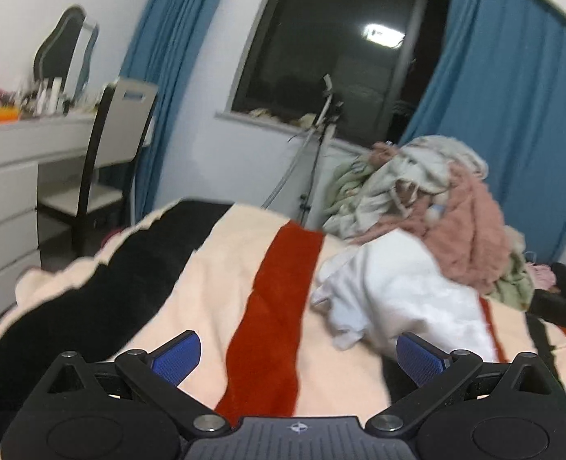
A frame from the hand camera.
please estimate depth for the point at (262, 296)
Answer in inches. It's roughly 16.0 in from the lens.
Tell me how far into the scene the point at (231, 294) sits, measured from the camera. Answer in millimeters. Somewhere near 389 mm.
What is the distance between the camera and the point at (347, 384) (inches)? About 11.3 in.
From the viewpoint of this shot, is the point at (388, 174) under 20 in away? no
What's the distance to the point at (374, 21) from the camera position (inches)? I'd say 53.9 in.
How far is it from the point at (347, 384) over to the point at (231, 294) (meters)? I get 0.188 m.
